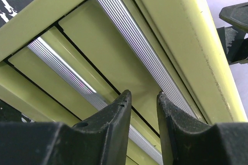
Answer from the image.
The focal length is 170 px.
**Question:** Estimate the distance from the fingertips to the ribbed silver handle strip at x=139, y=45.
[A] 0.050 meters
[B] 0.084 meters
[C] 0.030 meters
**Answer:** A

